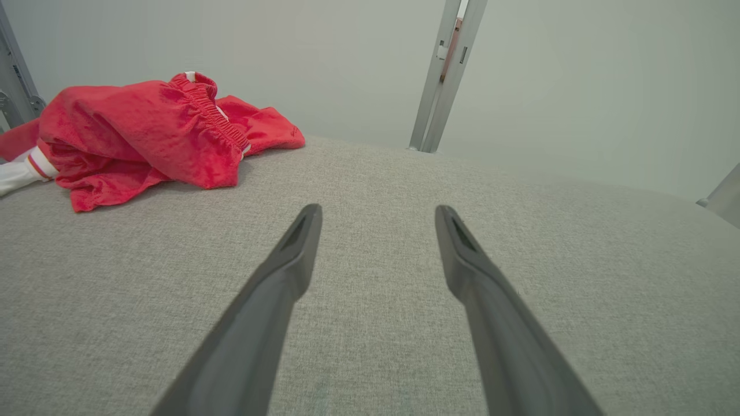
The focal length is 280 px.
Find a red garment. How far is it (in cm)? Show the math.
Pixel: (132, 136)
Opposite edges: (141, 83), (158, 182)
Apparent size = √((158 - 141)² + (182 - 83)²) = 100 px
Real size ≈ 8.7 cm
Distance from the camera = focal length × real size / apparent size = 280 × 8.7 / 100 = 24.4 cm
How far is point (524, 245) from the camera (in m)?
0.282
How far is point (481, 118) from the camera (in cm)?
70.7
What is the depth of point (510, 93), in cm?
66.8
